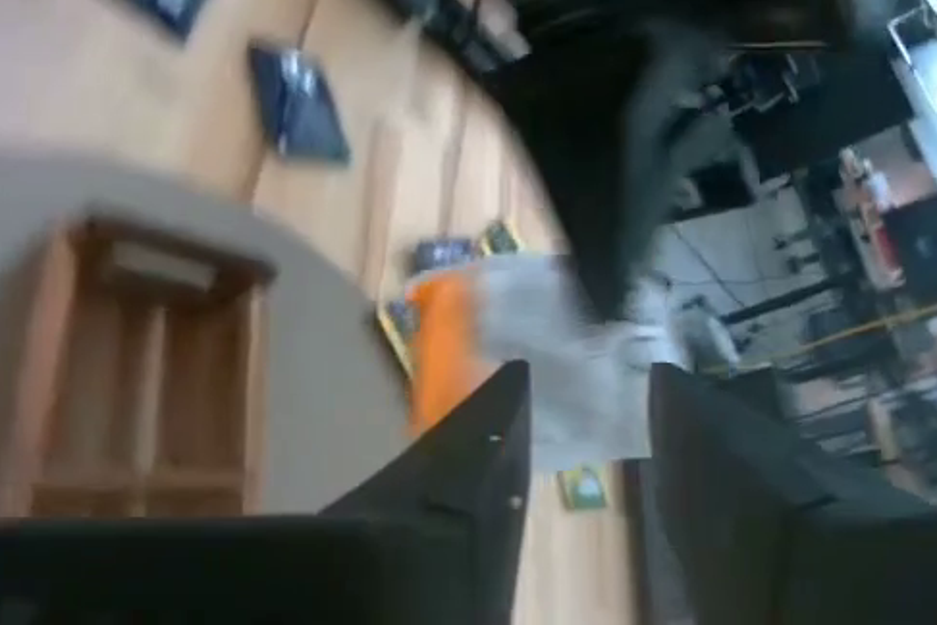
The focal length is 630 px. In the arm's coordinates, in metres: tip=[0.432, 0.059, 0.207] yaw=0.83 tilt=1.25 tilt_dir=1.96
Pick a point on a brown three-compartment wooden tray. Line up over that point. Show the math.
Brown three-compartment wooden tray: pixel (133, 442)
Going straight down, the gripper lands at: (63, 576)
Error right in the image ≈ 0.000 m
Error up in the image ≈ 0.046 m
Image right, in the arm's axes = (cos(yaw), sin(yaw)) = (cos(0.83), sin(0.83)) = (0.675, 0.738)
Image up, in the arm's axes = (-sin(yaw), cos(yaw)) = (-0.738, 0.675)
Move = error right * image right + error up * image up = 0.000 * (0.675, 0.738) + 0.046 * (-0.738, 0.675) = (-0.034, 0.031) m
Goal = tip + move = (0.432, 0.059) + (-0.034, 0.031) = (0.398, 0.090) m
Distance to move = sqrt((-0.034)^2 + 0.031^2) = 0.046 m
Already lined up (within 0.02 m)? 0.046 >= 0.02, so no
